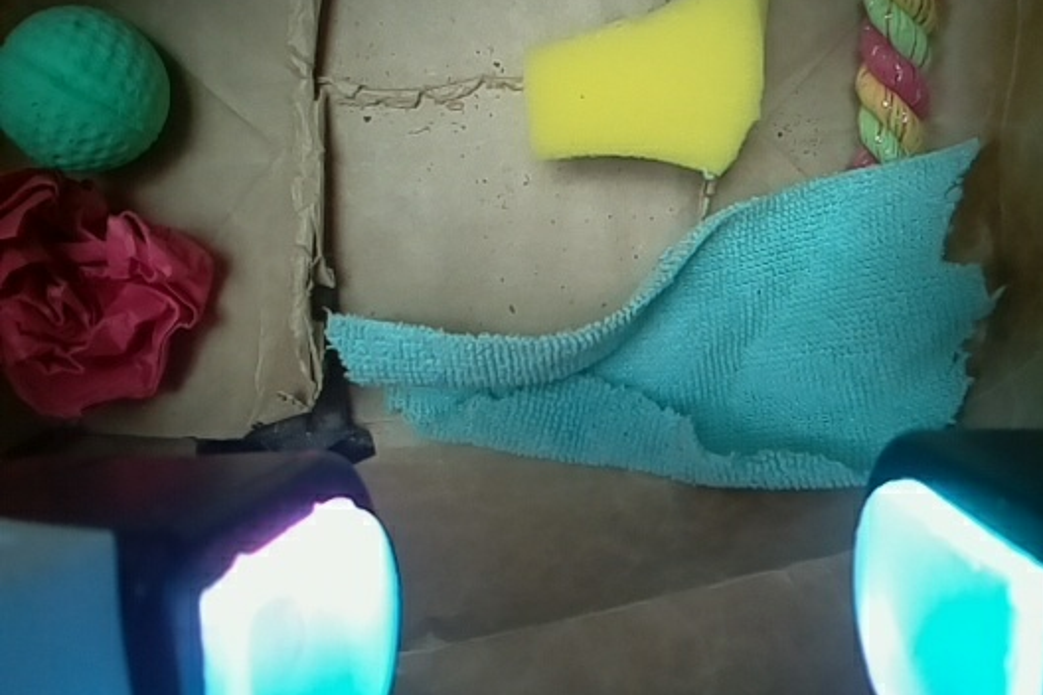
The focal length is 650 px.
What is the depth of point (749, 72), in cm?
14.5
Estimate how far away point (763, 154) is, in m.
0.18
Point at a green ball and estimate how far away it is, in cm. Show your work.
Location: (80, 87)
Opposite edges: (85, 6), (85, 172)
Size in the image = 172 - 6 = 166 px
Physical size: about 3.9 cm
Distance = focal length * physical size / size in the image = 650 * 3.9 / 166 = 15.3 cm
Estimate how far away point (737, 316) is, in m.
0.17
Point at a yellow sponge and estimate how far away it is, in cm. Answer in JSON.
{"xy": [662, 79], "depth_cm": 14.8}
